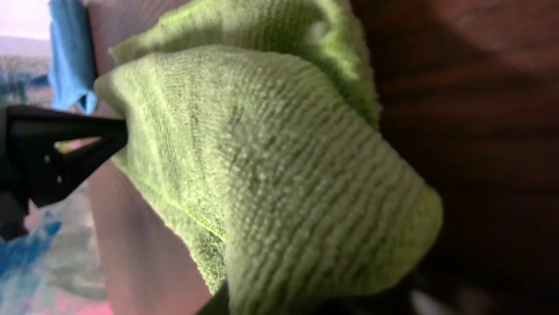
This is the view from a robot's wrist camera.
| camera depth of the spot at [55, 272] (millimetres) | 1093 |
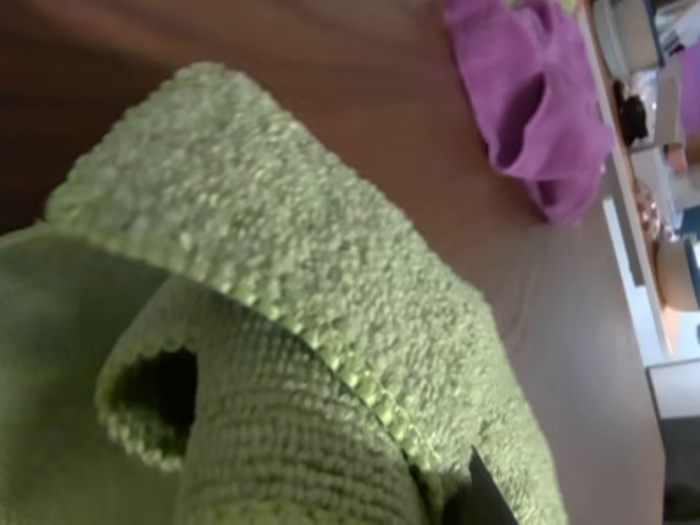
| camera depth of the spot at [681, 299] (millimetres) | 1187 |
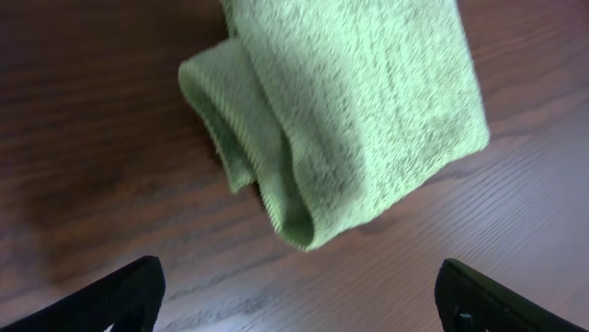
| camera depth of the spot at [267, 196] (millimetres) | 132 |
